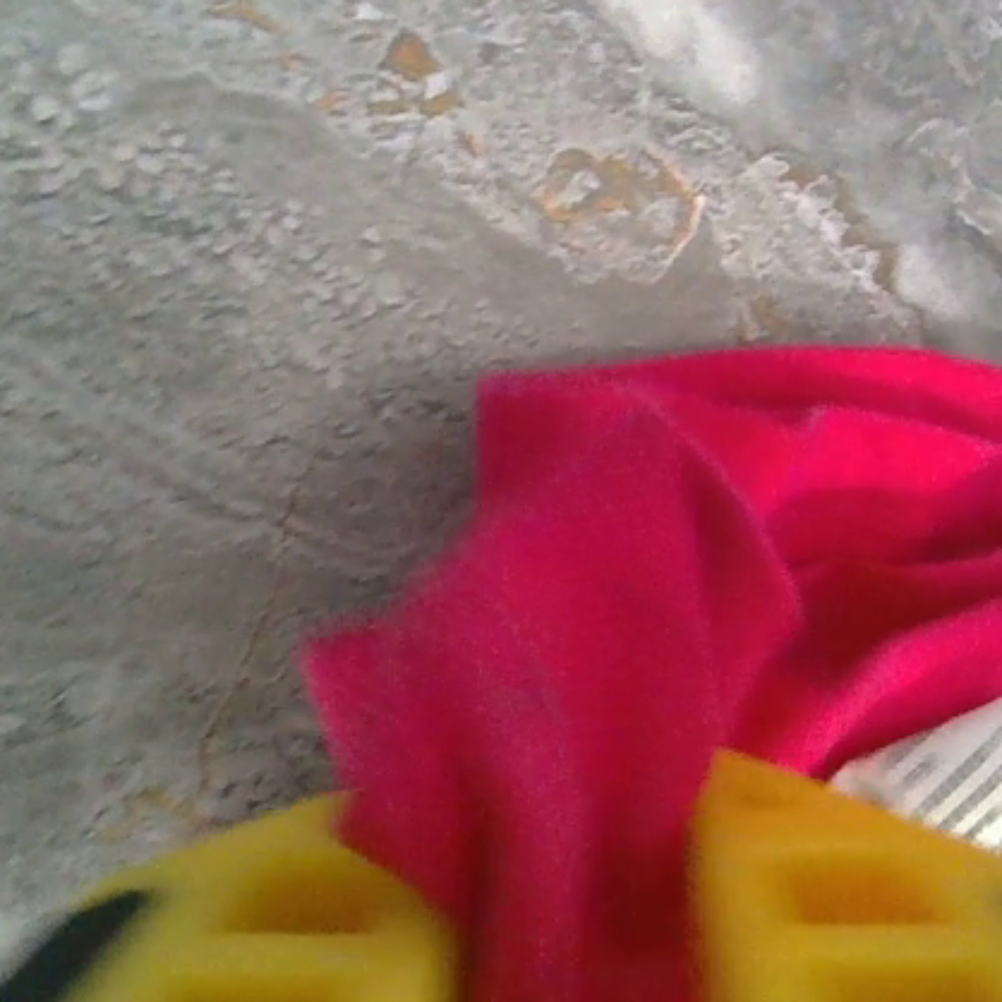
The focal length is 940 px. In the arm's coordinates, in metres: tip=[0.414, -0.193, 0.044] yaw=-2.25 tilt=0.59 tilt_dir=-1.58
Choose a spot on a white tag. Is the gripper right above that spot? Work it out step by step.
White tag: pixel (969, 775)
Spot straight below the gripper: (489, 717)
Error right in the picture ≈ 0.045 m
Error up in the picture ≈ -0.003 m
Picture right, in the arm's axes = (cos(yaw), sin(yaw)) = (cos(-2.25), sin(-2.25)) = (-0.628, -0.778)
Picture up, in the arm's axes = (-sin(yaw), cos(yaw)) = (0.778, -0.628)
Move = error right · picture right + error up · picture up = 0.045 · (-0.628, -0.778) + (-0.003) · (0.778, -0.628) = (-0.031, -0.033) m
New position = tip + move = (0.414, -0.193) + (-0.031, -0.033) = (0.383, -0.226) m
Distance to move = √((-0.031)² + (-0.033)²) = 0.045 m
Lined up (within 0.02 m)? 0.045 ≥ 0.02, so no
